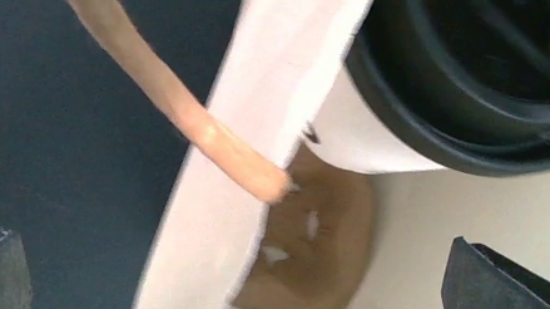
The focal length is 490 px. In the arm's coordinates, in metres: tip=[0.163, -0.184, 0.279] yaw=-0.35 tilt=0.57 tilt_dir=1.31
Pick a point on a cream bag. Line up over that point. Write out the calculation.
Cream bag: at (296, 43)
Spot straight below the gripper: (260, 184)
Gap right in the picture ≈ 0.012 m
Gap up in the picture ≈ 0.048 m
Picture right, in the arm's axes = (cos(yaw), sin(yaw)) = (cos(-0.35), sin(-0.35)) = (0.939, -0.343)
Picture up, in the arm's axes = (-sin(yaw), cos(yaw)) = (0.343, 0.939)
Move = gap right × picture right + gap up × picture up = 0.012 × (0.939, -0.343) + 0.048 × (0.343, 0.939) = (0.028, 0.041) m
Target = tip + move = (0.163, -0.184) + (0.028, 0.041) = (0.191, -0.143) m
Length of the move = √(0.028² + 0.041²) = 0.050 m
Lined up to begin with (within 0.02 m)? 0.050 ≥ 0.02, so no
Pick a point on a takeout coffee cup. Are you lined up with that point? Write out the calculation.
Takeout coffee cup: at (364, 144)
Spot straight below the gripper: (260, 184)
Gap right in the picture ≈ 0.038 m
Gap up in the picture ≈ 0.025 m
Picture right, in the arm's axes = (cos(yaw), sin(yaw)) = (cos(-0.35), sin(-0.35)) = (0.939, -0.343)
Picture up, in the arm's axes = (-sin(yaw), cos(yaw)) = (0.343, 0.939)
Move = gap right × picture right + gap up × picture up = 0.038 × (0.939, -0.343) + 0.025 × (0.343, 0.939) = (0.044, 0.010) m
Target = tip + move = (0.163, -0.184) + (0.044, 0.010) = (0.207, -0.174) m
Length of the move = √(0.044² + 0.010²) = 0.045 m
Lined up (within 0.02 m)? 0.045 ≥ 0.02, so no
